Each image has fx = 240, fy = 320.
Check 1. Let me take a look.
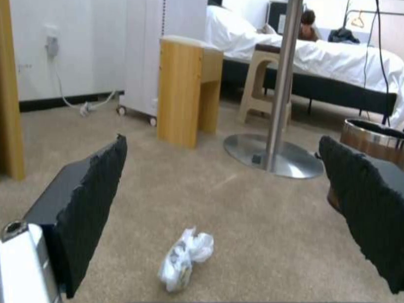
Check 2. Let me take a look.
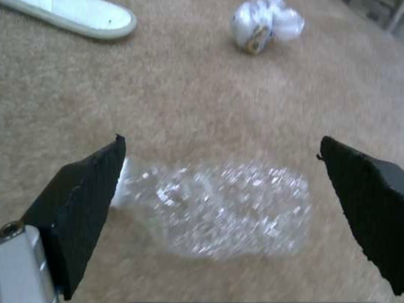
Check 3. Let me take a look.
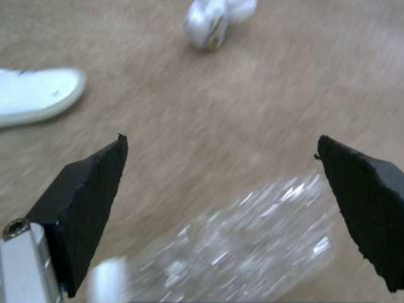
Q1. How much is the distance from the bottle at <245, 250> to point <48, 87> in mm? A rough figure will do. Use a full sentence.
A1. The 3D distance between the bottle at <245, 250> and point <48, 87> comes to 302 mm.

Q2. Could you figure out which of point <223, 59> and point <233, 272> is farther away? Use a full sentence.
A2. In this photo, of point <223, 59> and point <233, 272>, the more distant one is point <223, 59>.

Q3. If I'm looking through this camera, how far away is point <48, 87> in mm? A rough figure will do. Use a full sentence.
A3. The distance between the lens and point <48, 87> is 326 mm.

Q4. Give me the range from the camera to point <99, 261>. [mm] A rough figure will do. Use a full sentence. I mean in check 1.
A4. In camera coordinates, point <99, 261> has a depth of 578 mm.

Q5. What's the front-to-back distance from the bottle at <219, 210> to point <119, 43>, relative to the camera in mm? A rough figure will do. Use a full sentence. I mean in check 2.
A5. The additional distance from the camera to point <119, 43>, beyond the bottle at <219, 210>, is 159 mm.

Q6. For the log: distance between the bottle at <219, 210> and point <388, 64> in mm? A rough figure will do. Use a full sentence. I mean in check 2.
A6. From the bottle at <219, 210> to point <388, 64> it is 703 mm.

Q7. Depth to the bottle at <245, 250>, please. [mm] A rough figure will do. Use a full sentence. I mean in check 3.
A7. The camera sees the bottle at <245, 250> at a depth of 225 mm.

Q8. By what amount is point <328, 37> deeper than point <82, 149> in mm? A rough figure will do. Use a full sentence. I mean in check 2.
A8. The extra depth of point <328, 37> over point <82, 149> is 399 mm.

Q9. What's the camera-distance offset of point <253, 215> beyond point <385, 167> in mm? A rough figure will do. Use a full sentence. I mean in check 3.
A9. With point <385, 167> set to zero depth, point <253, 215> sits at 154 mm.

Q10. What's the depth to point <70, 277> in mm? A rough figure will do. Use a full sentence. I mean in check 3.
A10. Looking through the camera, point <70, 277> is about 76 mm away.

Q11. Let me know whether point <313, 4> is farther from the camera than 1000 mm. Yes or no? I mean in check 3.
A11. No

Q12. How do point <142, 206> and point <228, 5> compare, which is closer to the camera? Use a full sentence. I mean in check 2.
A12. Between point <142, 206> and point <228, 5>, the lens is nearest to point <142, 206>.

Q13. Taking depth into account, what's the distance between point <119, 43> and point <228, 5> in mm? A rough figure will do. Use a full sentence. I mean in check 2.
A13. The 3D distance between point <119, 43> and point <228, 5> comes to 314 mm.

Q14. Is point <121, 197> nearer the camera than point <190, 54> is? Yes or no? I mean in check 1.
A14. Yes

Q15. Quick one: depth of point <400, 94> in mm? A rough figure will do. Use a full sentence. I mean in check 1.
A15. The range from the camera to point <400, 94> is 1727 mm.

